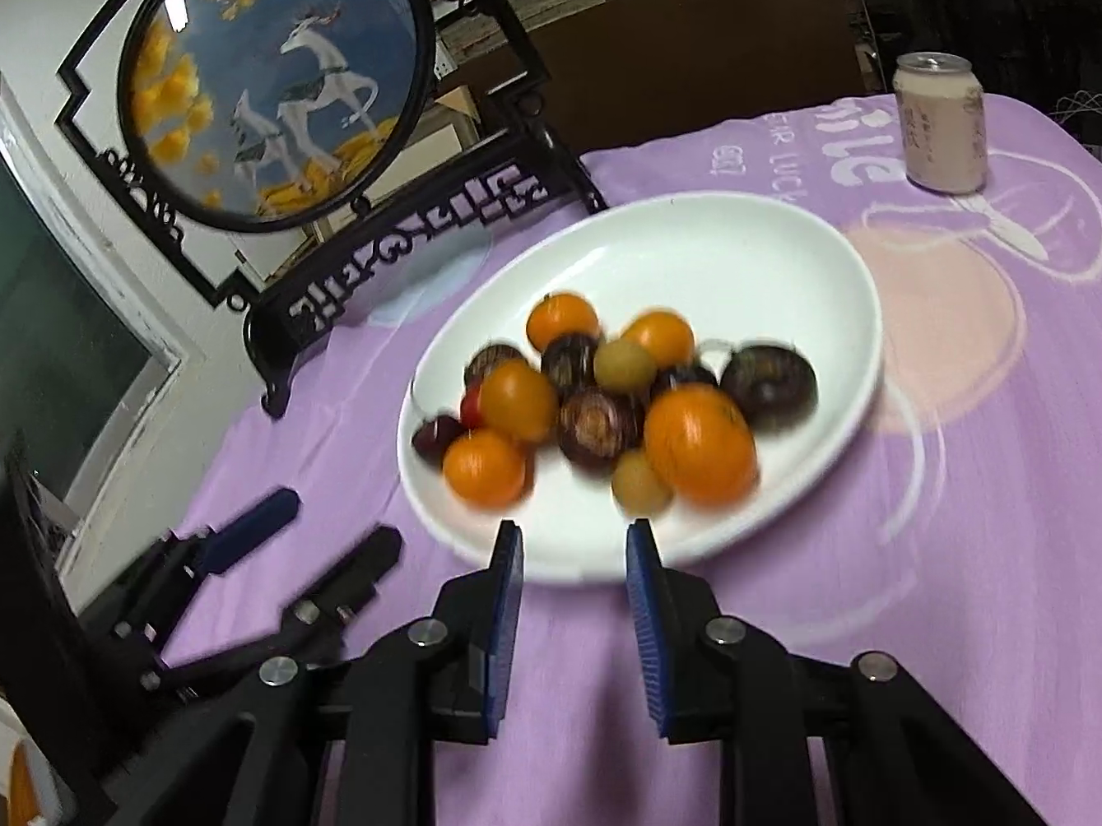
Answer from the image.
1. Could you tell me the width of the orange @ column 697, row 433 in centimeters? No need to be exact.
That'd be about 4 cm.
